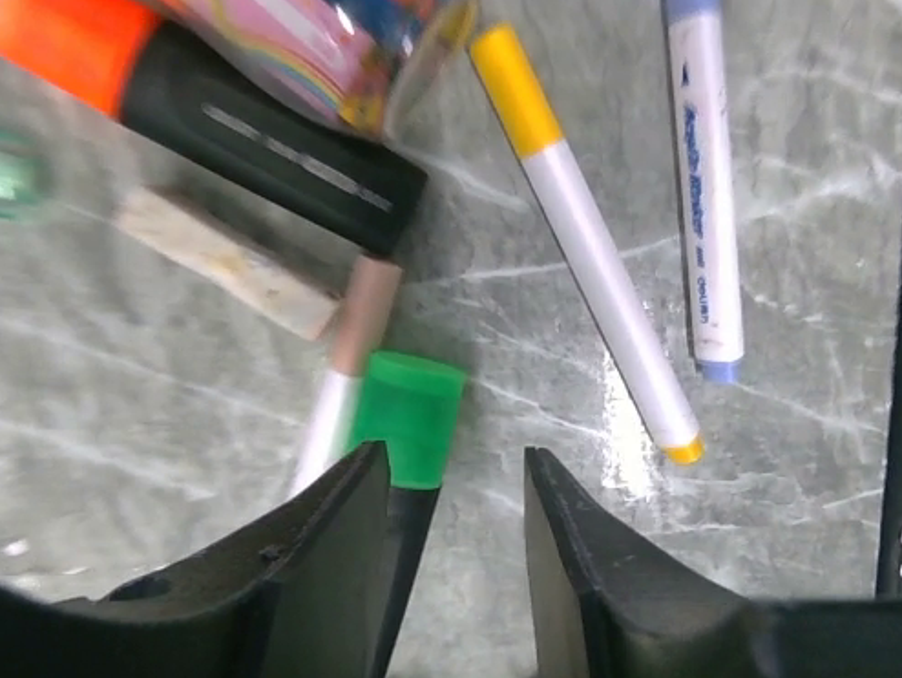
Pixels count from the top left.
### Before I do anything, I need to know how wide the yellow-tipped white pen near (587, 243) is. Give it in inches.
0.5 in

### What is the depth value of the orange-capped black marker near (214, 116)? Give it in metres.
0.167 m

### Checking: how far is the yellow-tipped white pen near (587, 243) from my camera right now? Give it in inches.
7.2 in

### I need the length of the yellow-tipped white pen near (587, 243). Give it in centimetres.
12.2 cm

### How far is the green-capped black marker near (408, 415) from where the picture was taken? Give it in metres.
0.181 m

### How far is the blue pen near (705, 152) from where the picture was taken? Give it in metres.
0.178 m

